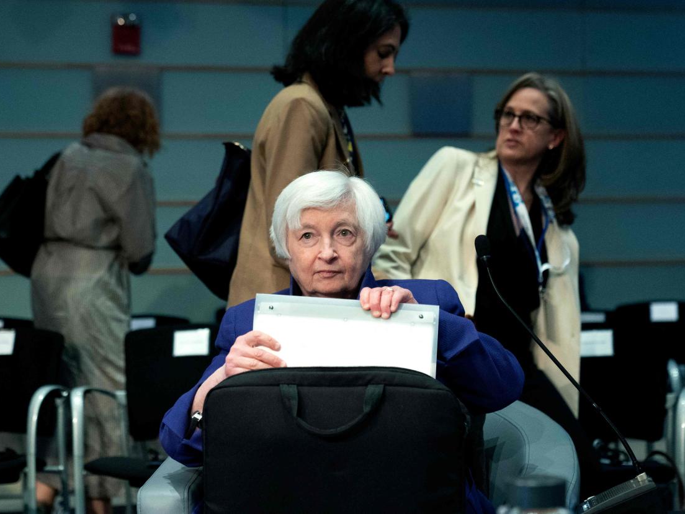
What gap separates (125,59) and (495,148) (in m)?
5.28

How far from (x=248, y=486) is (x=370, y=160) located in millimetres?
8492

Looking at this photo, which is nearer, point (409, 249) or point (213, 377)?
point (213, 377)

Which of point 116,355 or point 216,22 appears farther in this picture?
point 216,22

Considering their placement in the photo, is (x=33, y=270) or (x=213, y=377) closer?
(x=213, y=377)

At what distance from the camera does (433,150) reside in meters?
11.7

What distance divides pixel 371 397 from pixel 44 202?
17.3 ft

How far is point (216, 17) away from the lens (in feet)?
36.6

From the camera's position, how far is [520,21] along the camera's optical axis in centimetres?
1171

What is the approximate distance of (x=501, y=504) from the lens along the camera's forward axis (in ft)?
12.9

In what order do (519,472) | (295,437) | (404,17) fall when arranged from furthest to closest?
(404,17) > (519,472) > (295,437)

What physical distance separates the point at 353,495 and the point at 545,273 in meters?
2.79

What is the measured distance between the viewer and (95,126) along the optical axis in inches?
330

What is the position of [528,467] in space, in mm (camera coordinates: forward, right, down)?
(3845, 394, 447)

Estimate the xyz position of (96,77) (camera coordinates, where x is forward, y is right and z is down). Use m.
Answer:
(10.92, -1.48, -1.08)

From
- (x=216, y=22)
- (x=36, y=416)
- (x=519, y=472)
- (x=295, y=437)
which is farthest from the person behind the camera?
(x=216, y=22)

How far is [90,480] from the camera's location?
302 inches

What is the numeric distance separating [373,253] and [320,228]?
16cm

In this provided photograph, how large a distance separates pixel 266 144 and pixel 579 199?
694 cm

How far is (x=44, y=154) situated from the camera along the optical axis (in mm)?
11000

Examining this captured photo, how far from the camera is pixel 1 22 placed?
35.3ft

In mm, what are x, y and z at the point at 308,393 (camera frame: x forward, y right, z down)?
(3170, -60, 239)

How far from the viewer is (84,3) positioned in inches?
427
